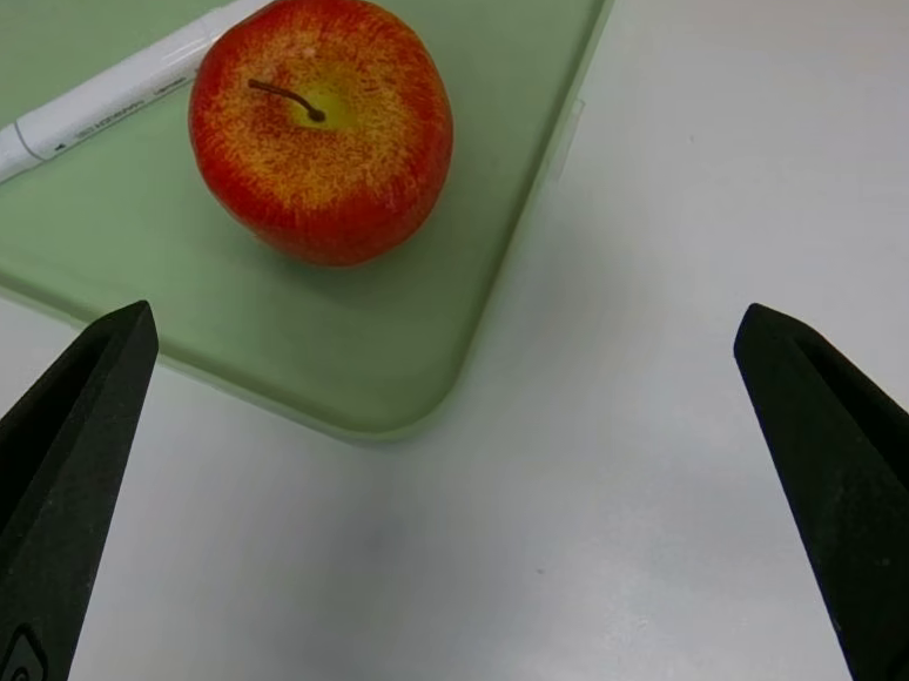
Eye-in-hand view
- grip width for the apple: 2.8in.
